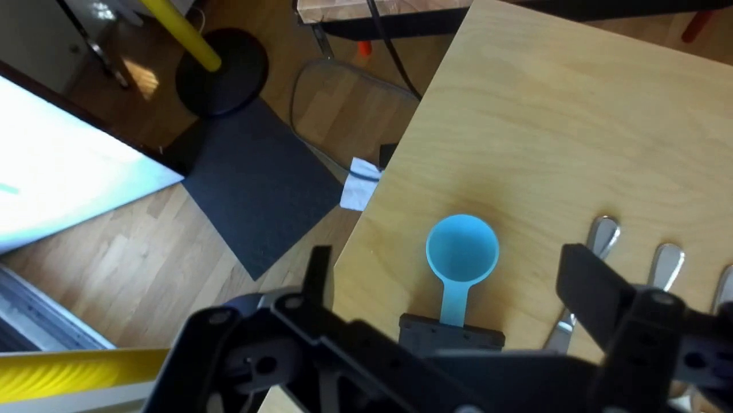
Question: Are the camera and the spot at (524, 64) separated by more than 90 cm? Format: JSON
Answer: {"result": false}

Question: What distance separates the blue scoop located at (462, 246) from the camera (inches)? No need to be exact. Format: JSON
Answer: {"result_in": 17}

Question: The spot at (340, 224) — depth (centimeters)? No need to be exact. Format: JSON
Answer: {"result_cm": 129}

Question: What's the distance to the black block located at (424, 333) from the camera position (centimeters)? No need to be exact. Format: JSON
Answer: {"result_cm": 39}

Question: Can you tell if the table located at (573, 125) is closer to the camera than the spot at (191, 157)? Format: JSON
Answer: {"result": true}

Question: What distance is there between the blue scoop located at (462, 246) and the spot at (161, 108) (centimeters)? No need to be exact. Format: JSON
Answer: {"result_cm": 144}

